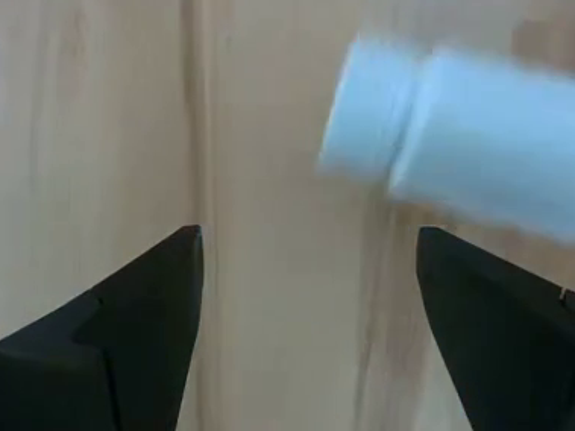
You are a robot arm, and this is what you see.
Viewed through the wrist-mounted camera, the white bottle is displaced vertically from the gripper's boresight by 0.02 metres up.
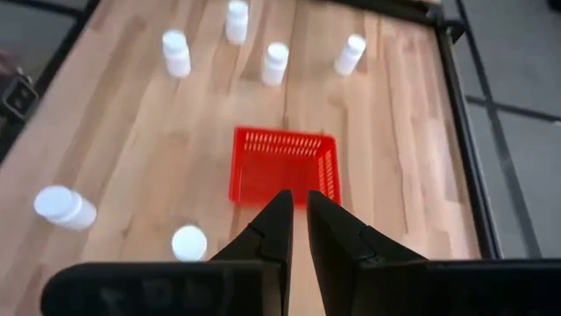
Viewed through the wrist-mounted camera, the bottle seen at (176, 49) is displaced vertically from the gripper's boresight by 0.05 metres up.
